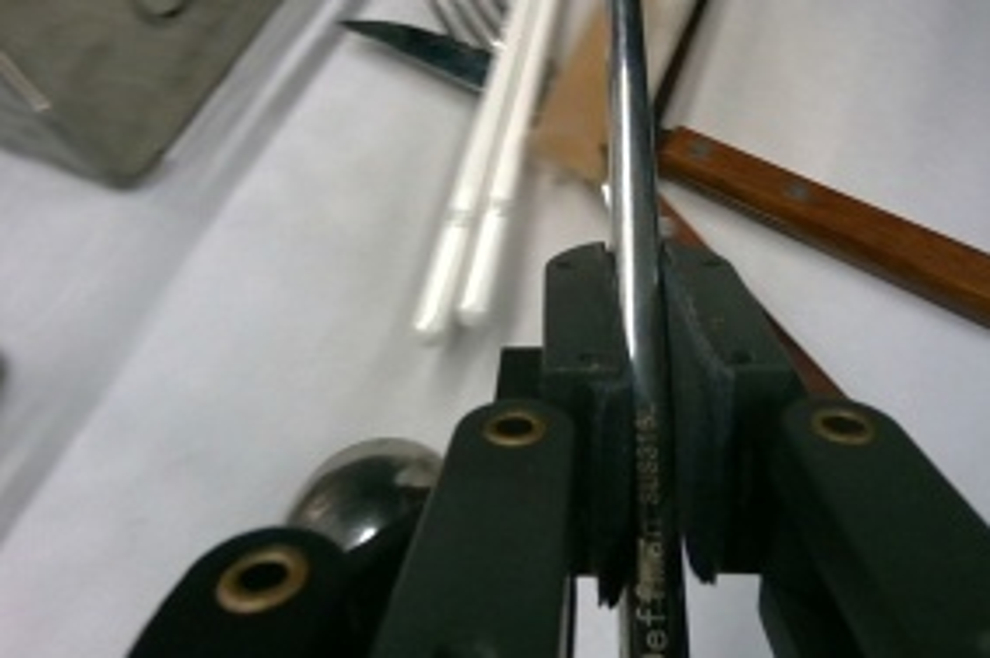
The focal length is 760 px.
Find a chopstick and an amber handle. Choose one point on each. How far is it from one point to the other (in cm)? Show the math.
Chopstick: at (481, 204), depth ~ 19.0 cm
Amber handle: at (981, 285), depth ~ 18.1 cm
Offset across the image ~ 12.2 cm
Depth offset = 19.0 - 18.1 = 0.9 cm
Straight-line distance = sqrt(offset across the image**2 + depth offset**2) = sqrt(12.2**2 + 0.9**2) = 12.2 cm
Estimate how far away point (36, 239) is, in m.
0.206
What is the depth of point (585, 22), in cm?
24.0
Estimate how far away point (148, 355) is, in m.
0.190
